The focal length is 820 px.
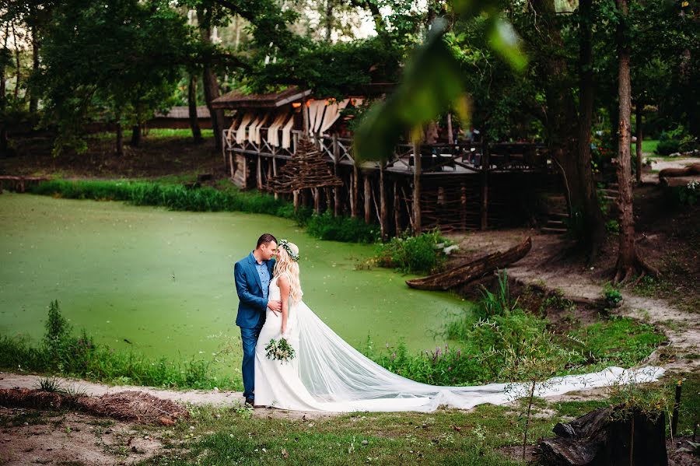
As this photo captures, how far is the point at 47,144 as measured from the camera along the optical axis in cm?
3641

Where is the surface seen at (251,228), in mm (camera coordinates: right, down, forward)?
(-2748, -130, 22828)

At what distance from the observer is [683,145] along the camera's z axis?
26.5 meters

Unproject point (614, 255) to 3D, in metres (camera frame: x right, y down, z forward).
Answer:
(4.53, 0.39, 13.99)

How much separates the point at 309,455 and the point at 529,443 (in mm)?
1584

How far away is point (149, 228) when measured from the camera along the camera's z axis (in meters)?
22.5

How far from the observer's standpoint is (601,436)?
518cm

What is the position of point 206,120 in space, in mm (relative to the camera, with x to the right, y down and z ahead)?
(-7561, -5942, 43062)

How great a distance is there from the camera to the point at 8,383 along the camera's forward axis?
8.27 metres

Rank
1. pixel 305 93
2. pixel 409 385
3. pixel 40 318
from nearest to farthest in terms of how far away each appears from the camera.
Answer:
pixel 409 385 → pixel 40 318 → pixel 305 93

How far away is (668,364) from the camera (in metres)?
8.61

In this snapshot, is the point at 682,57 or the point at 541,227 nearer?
the point at 682,57

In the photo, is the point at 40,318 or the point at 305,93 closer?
the point at 40,318

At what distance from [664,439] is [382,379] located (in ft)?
11.7

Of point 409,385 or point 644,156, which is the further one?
point 644,156

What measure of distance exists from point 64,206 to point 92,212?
190 cm

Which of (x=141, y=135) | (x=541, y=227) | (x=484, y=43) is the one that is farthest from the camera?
(x=141, y=135)

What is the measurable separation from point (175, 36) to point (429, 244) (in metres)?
6.73

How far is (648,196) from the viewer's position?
54.7 feet

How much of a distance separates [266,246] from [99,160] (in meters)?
29.6

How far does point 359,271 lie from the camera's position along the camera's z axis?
16.8 meters

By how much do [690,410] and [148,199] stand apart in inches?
910

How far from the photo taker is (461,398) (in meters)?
7.70
